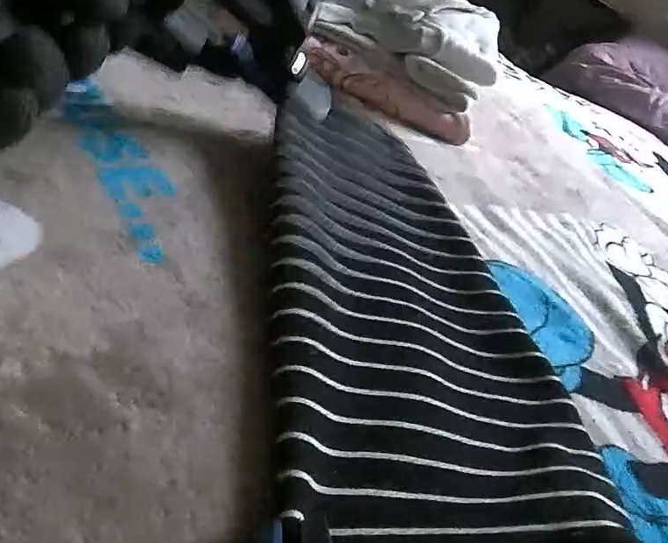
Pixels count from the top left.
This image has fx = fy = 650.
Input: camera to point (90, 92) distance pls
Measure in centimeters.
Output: 32.0 centimeters
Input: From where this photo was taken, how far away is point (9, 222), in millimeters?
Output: 217 millimeters
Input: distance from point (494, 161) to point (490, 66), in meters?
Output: 0.077 meters
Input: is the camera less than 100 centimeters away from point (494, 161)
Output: yes
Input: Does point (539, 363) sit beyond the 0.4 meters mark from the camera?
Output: no
